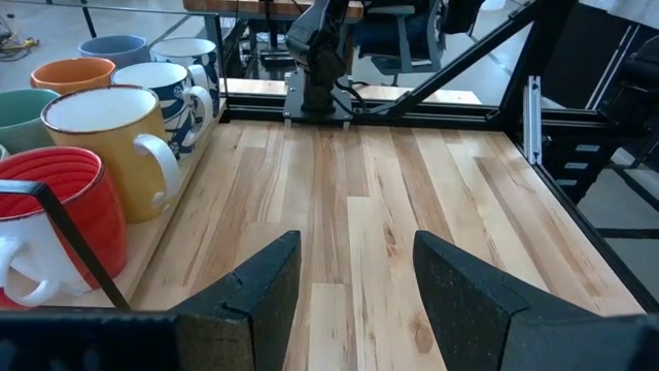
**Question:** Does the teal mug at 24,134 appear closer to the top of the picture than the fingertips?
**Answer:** yep

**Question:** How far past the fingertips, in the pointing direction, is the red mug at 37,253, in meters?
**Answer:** 0.102 meters

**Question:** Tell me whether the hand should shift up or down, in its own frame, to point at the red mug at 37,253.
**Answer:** down

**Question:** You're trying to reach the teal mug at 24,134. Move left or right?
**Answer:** left

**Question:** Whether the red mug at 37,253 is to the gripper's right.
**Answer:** nope

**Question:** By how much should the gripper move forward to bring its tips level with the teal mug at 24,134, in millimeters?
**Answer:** 210 millimeters

